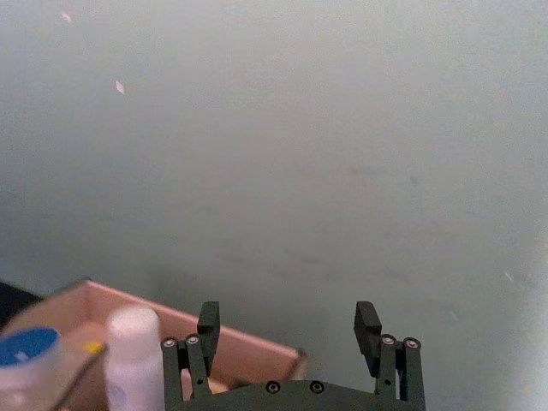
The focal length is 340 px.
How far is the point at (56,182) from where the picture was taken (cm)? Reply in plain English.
The distance from the camera to the point at (56,182) is 51.5 cm.
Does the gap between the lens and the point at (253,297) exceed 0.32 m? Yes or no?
Yes.
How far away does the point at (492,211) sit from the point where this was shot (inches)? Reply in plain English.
The z-distance from the camera to the point at (492,211) is 11.6 in.
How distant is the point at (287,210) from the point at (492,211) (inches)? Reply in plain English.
From the point at (492,211) to the point at (287,210) it is 7.6 in.
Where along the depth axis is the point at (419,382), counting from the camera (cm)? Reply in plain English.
The distance between the lens and the point at (419,382) is 11.6 cm.
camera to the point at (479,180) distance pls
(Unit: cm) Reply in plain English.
The z-distance from the camera to the point at (479,180) is 29.2 cm.
